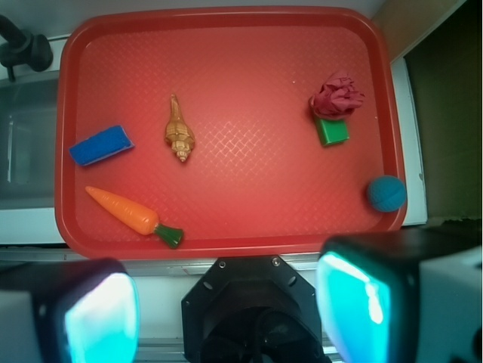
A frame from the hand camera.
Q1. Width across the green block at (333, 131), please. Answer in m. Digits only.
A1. 0.033

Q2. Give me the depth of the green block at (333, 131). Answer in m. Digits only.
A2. 0.283

